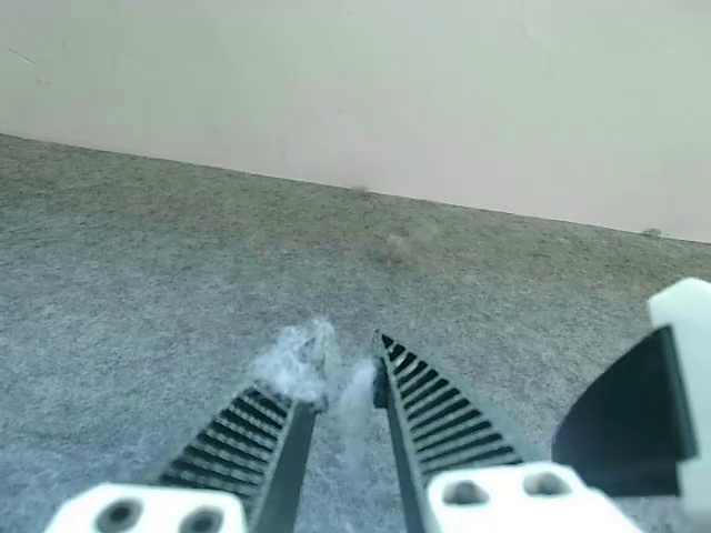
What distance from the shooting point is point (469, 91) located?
1.301 feet

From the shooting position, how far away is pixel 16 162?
0.415 meters

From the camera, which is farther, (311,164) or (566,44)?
(311,164)

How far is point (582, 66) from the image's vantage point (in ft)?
1.238

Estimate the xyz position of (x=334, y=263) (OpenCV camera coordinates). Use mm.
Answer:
(-14, -2, 357)

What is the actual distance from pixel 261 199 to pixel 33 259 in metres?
0.167

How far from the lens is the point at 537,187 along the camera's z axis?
433 mm

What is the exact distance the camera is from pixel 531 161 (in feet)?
1.384

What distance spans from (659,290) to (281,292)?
28.0 centimetres

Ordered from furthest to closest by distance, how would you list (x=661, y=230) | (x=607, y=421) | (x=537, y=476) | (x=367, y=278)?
(x=661, y=230), (x=367, y=278), (x=607, y=421), (x=537, y=476)

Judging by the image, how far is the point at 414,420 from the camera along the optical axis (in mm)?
98

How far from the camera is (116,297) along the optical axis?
30.2 centimetres

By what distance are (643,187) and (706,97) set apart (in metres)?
0.079

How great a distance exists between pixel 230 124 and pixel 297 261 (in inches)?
6.19

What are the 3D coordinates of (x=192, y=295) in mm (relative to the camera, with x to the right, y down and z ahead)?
(-100, 18, 311)

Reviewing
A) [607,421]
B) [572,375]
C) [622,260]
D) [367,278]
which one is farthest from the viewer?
[622,260]

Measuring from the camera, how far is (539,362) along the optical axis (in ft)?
0.983

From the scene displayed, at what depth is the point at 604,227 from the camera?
44.6 centimetres

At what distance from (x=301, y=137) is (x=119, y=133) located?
16.5 cm

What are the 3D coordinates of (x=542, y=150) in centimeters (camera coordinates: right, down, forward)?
(15.5, -9.6, 41.6)

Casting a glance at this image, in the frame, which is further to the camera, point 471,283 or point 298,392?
point 471,283

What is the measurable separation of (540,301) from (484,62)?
185 mm
